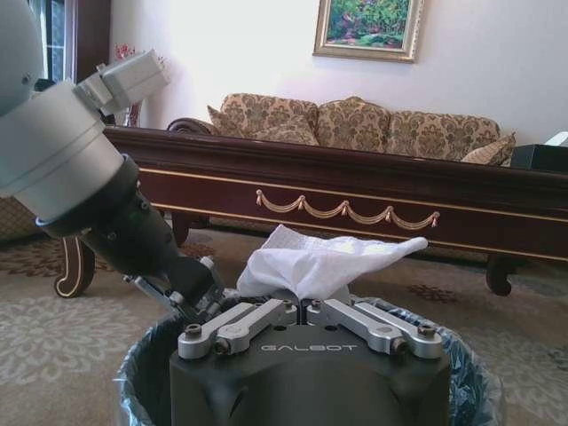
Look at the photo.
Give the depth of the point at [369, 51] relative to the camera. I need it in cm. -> 273.9
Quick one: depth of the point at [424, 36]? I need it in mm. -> 2669
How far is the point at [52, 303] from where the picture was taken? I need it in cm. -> 97.9
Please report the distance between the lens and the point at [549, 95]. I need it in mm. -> 2593
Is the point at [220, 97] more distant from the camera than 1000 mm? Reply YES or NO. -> YES.
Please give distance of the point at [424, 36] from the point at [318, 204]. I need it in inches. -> 97.1
